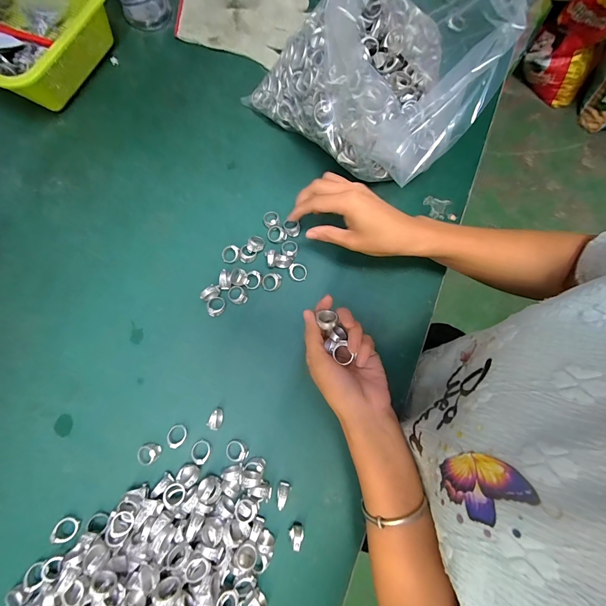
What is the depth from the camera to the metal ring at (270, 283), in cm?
37.3
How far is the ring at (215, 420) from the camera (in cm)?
33.8
